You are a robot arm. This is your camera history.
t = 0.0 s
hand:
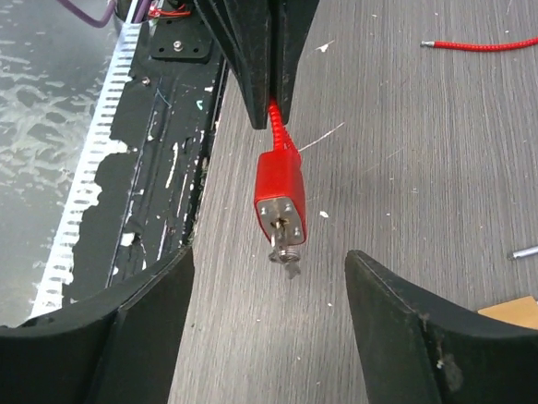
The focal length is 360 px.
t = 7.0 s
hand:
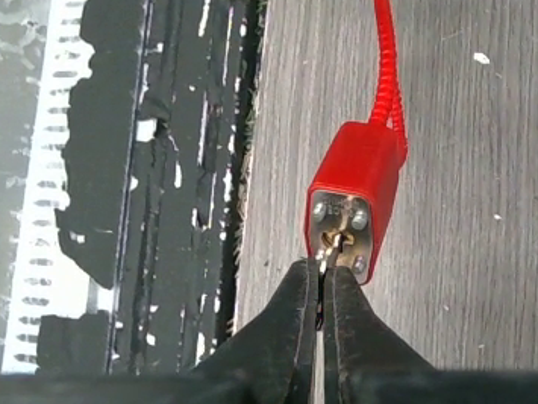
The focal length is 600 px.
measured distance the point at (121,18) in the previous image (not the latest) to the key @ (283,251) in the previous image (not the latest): 42 cm
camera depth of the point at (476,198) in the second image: 28 cm
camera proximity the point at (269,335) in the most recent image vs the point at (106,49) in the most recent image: the point at (269,335) in the most recent image
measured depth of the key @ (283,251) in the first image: 15 cm
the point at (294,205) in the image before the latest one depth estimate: 15 cm
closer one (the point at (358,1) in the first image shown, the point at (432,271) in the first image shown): the point at (432,271) in the first image shown
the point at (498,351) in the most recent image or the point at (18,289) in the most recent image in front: the point at (498,351) in the most recent image
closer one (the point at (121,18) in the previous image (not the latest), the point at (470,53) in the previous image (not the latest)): the point at (470,53) in the previous image (not the latest)
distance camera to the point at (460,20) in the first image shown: 39 cm
